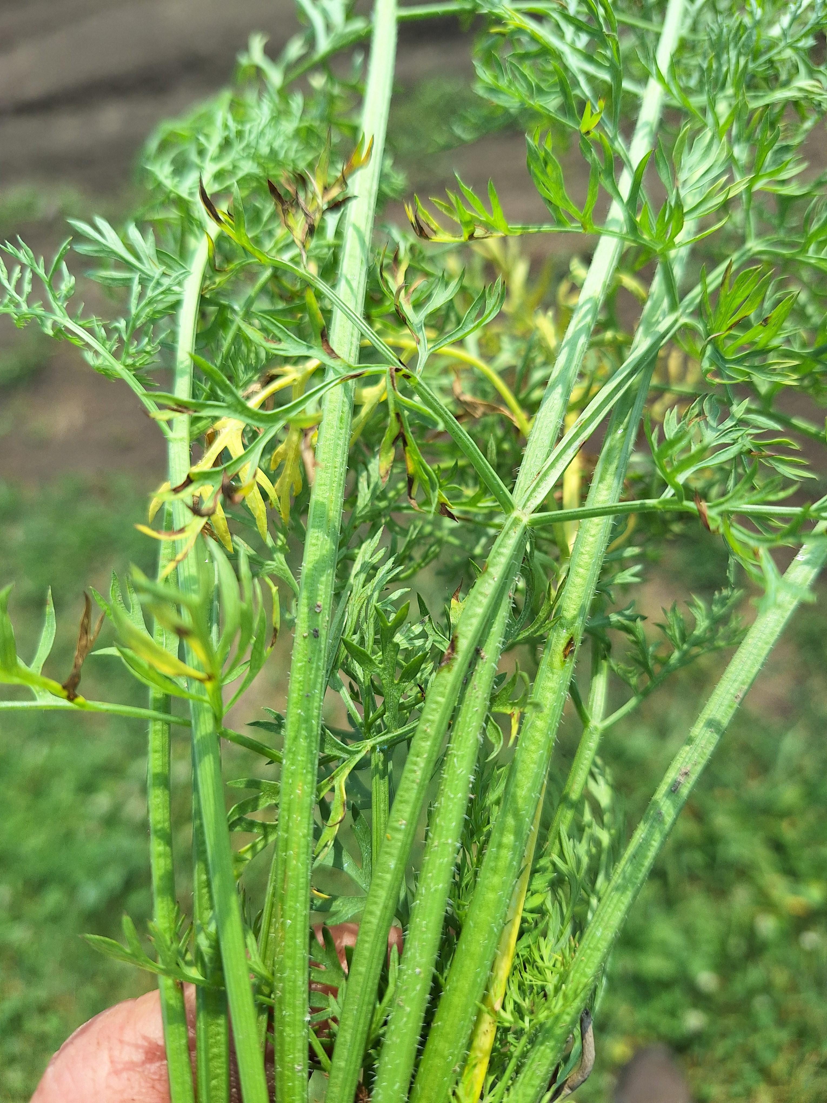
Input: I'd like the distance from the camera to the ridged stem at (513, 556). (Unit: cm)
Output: 15.5
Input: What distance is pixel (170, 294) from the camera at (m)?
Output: 0.177
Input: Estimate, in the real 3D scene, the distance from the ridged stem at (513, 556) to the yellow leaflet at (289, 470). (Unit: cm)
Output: 3.8
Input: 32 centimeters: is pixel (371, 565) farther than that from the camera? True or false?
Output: False.
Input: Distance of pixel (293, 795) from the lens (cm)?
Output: 15.9
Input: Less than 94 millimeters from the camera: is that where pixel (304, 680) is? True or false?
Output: False.
